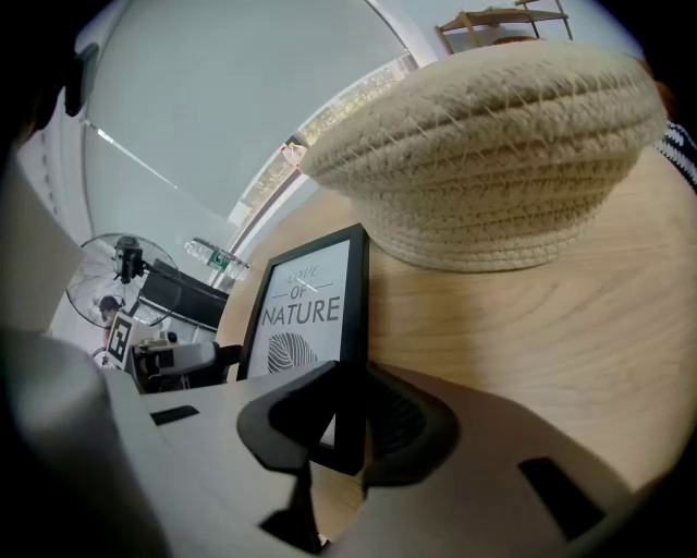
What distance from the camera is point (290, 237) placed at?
36.5 centimetres

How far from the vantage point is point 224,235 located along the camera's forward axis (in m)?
1.374

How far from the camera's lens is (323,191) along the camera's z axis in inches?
14.59

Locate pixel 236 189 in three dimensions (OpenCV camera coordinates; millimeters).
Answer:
(-920, -723, 1091)

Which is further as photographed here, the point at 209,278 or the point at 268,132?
the point at 209,278

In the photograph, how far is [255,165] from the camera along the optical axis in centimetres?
99.5

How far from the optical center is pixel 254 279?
40.3 cm

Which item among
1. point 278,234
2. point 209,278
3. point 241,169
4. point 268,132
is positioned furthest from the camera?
point 209,278

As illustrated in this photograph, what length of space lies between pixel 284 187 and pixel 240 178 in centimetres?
37.4

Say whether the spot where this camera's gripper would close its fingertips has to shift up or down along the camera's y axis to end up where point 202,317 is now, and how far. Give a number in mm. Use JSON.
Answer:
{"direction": "down", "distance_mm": 383}

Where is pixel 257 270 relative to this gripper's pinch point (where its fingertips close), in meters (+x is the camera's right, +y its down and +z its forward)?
(-0.246, -0.072, 0.310)

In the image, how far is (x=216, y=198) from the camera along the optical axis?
1097 millimetres

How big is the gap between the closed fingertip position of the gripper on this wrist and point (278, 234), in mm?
433

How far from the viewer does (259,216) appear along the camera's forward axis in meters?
1.368

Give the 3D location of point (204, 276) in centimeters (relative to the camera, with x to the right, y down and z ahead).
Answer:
(-175.7, -1.8, 160.5)

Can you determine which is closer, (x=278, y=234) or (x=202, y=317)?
(x=278, y=234)

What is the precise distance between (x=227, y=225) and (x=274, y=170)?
0.687 meters

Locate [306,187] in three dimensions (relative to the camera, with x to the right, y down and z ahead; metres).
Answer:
(-0.301, -0.625, 1.043)

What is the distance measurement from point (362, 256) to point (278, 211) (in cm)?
122.7

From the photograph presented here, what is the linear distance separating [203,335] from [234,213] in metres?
1.377

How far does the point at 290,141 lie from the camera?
944 millimetres

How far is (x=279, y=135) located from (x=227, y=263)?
1.070 meters

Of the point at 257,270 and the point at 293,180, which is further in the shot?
the point at 293,180

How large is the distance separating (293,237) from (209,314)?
1.863 metres

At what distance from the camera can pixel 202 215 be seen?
1160mm

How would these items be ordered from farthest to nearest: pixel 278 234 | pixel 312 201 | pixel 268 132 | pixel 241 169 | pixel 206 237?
pixel 206 237 → pixel 241 169 → pixel 268 132 → pixel 278 234 → pixel 312 201
